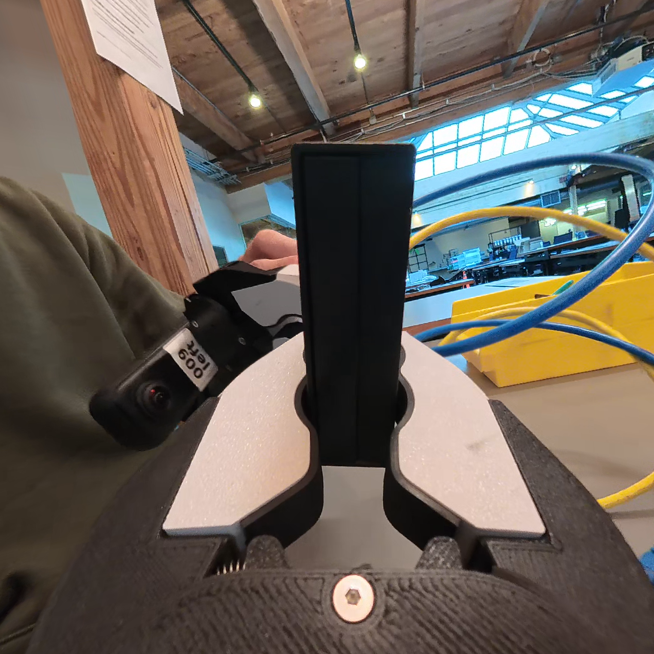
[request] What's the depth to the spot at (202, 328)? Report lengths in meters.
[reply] The depth of the spot at (202, 328) is 0.250 meters.
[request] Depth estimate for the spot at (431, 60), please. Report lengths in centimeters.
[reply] Looking through the camera, the spot at (431, 60) is about 450.9 centimeters away.
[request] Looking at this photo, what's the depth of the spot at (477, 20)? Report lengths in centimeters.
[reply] From the lens, the spot at (477, 20) is about 400.8 centimeters away.
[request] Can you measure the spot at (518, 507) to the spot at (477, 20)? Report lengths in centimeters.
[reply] The real-world distance between the spot at (518, 507) and the spot at (477, 20) is approximately 541.5 centimeters.
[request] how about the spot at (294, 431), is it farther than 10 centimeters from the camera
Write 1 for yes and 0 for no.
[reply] 0
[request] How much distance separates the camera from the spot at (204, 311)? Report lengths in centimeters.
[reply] The spot at (204, 311) appears at a camera distance of 23.8 centimeters.
